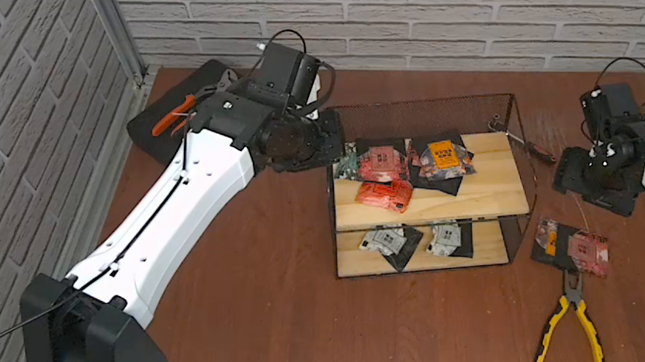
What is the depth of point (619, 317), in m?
0.90
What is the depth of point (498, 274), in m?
0.94
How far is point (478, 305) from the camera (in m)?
0.91
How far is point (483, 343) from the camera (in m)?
0.87
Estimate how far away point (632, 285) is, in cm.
93.3
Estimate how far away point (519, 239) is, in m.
0.88
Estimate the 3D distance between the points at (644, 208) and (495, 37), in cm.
44.8
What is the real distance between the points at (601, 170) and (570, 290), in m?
0.28
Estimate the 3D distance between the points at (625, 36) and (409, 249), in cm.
66.8
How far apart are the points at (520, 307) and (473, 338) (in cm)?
9.5
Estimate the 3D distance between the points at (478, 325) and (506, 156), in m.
0.27
